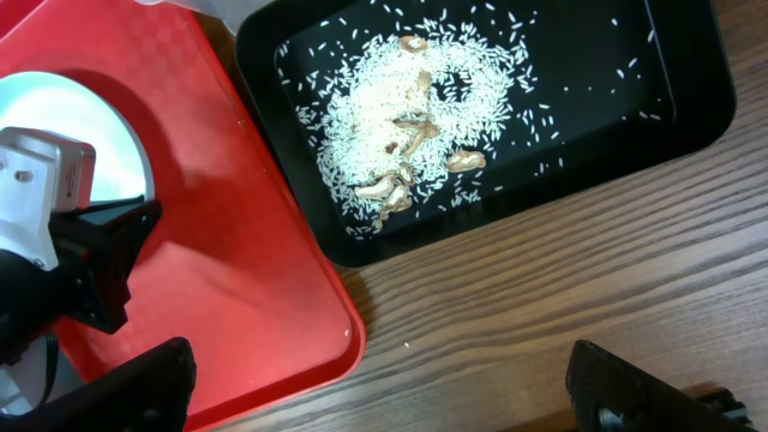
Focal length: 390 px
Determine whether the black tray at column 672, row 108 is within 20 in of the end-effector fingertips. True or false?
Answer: True.
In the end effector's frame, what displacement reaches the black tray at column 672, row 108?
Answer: Right: 7.7 in, up: 1.1 in and forward: 7.7 in.
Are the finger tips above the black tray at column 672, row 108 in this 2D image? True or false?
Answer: False.
